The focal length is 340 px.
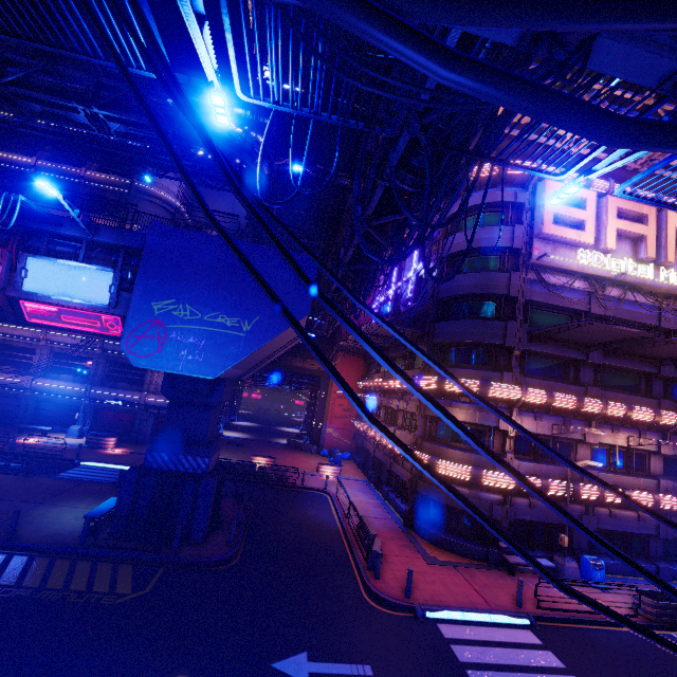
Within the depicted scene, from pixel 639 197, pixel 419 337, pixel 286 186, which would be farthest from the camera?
pixel 419 337

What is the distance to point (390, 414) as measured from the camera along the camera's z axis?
29.3 m

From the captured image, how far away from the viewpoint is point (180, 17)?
196 ft

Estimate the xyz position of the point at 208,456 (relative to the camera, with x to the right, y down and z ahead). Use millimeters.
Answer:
(-6233, 5673, 16281)

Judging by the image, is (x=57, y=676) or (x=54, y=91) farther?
(x=54, y=91)

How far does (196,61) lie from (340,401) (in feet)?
232

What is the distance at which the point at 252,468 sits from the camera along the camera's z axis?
88.9 ft

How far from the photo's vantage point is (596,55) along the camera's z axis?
4125 millimetres

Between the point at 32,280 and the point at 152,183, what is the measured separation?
30830mm

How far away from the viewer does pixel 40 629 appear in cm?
953

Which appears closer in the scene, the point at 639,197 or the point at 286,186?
the point at 639,197

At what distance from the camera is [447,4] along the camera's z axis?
1.53 metres

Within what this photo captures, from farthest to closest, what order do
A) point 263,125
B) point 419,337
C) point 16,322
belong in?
point 263,125
point 419,337
point 16,322

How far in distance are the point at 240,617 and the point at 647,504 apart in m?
21.8

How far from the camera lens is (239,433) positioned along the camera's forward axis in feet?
152

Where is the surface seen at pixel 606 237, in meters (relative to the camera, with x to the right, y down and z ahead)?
(15.51, -5.84, 19.58)

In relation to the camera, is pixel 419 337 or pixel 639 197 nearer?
pixel 639 197

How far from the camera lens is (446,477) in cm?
1970

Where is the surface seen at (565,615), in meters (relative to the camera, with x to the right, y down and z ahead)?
(9.42, 11.48, 14.05)

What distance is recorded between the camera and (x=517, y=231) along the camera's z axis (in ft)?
67.2

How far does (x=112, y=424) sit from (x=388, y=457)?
26.1m

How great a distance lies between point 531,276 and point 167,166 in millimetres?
29715

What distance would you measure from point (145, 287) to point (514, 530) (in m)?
22.6
